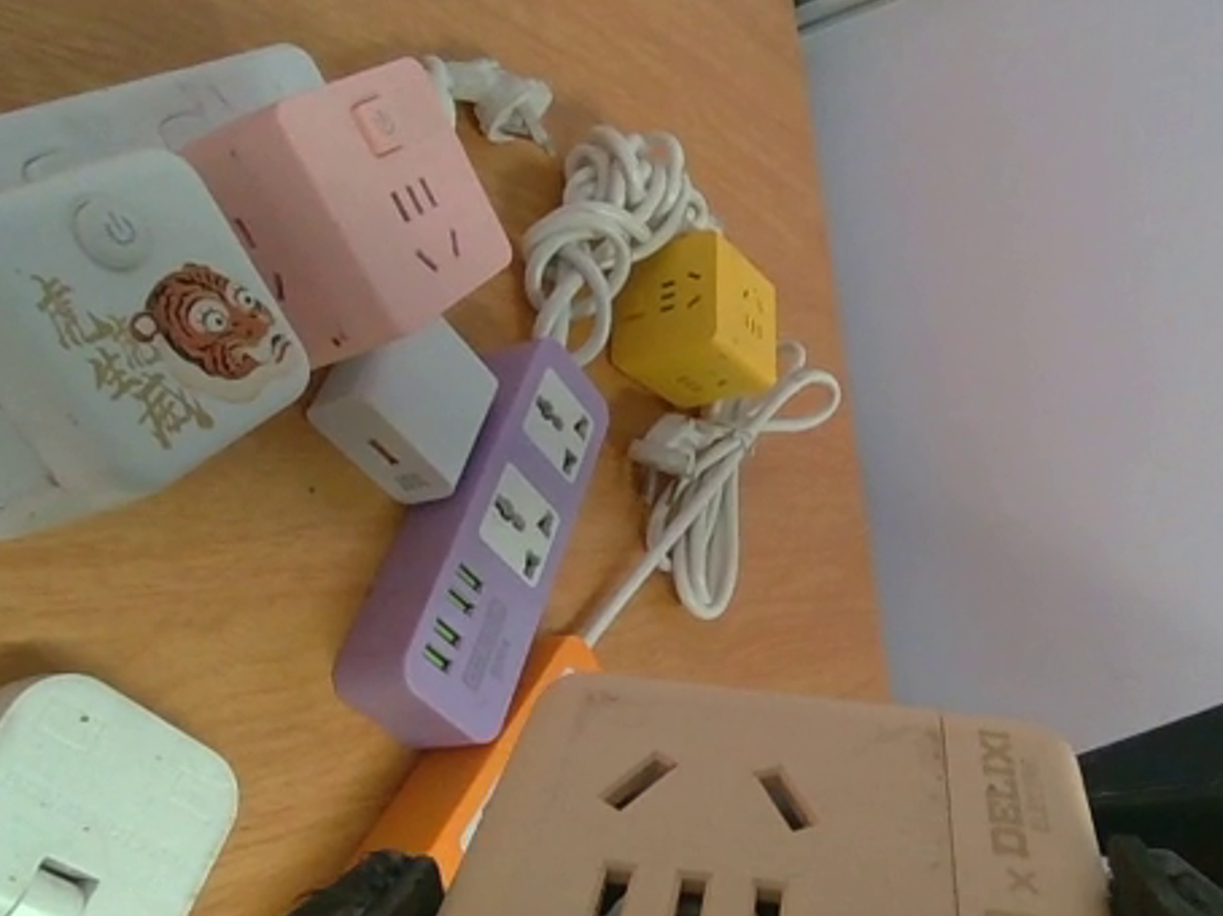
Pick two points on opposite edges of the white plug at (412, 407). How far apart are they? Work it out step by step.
Actual size: about 5.5 cm
Edge pixels: (357, 464), (469, 351)
Apparent size = sqrt((469 - 357)^2 + (464 - 351)^2) = 159 px
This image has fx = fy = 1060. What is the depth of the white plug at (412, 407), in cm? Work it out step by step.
Depth = focal length * actual size / apparent size = 1060 * 5.5 / 159 = 36.7 cm
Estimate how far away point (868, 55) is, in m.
0.825
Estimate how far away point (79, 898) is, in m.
0.239
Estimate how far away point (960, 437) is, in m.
0.791
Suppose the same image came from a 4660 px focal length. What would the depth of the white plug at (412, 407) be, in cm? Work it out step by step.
Depth = focal length * actual size / apparent size = 4660 * 5.5 / 159 = 161.2 cm
